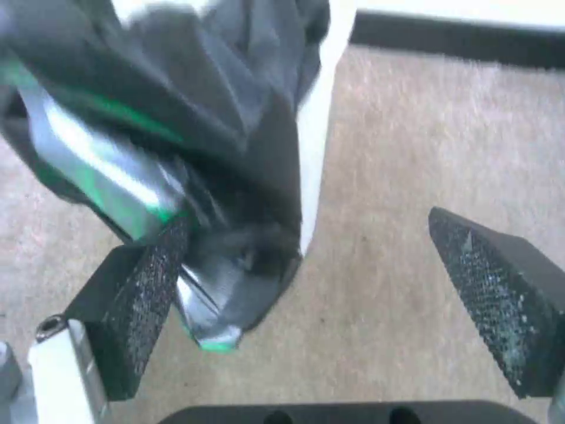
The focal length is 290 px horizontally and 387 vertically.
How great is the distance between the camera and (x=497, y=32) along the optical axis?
0.508 meters

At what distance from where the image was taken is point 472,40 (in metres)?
0.519
